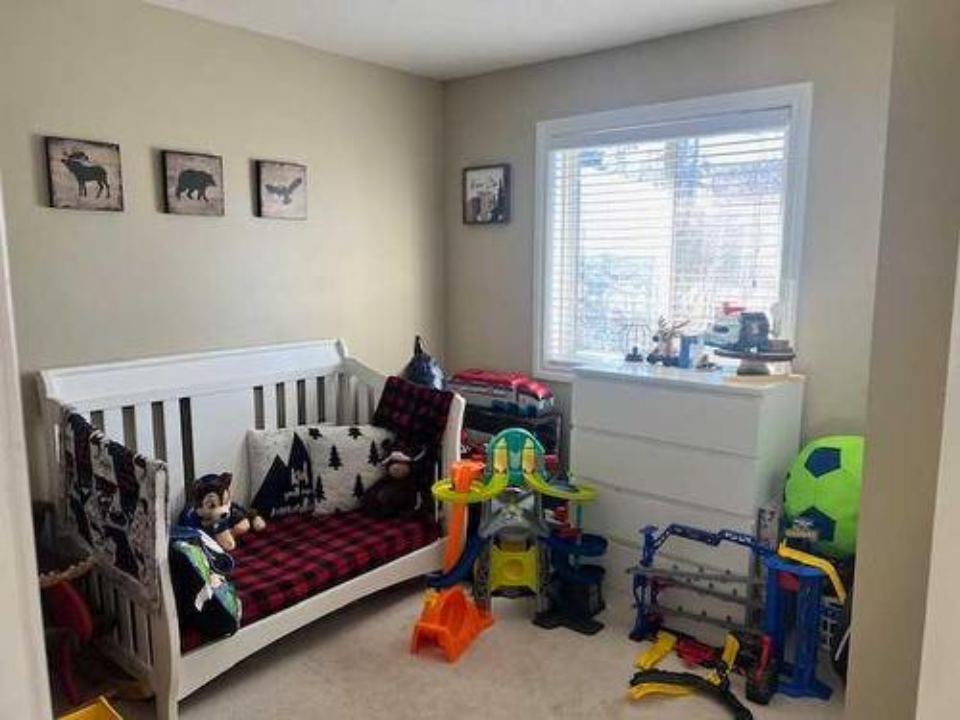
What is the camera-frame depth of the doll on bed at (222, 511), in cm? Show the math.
Edge pixels: (193, 482), (238, 543)
Real size across the line of sight: about 28.4 cm
Apparent size = sqrt((238 - 193)^2 + (543 - 482)^2) = 76 px
Focal length: about 710 px
Distance from the camera = focal length * real size / apparent size = 710 * 28.4 / 76 = 265.3 cm
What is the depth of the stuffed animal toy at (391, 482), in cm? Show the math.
Edge pixels: (391, 451), (391, 517)
Real size across the line of sight: about 28.6 cm
Apparent size = 517 - 451 = 66 px
Distance from the camera = focal length * real size / apparent size = 710 * 28.6 / 66 = 307.7 cm
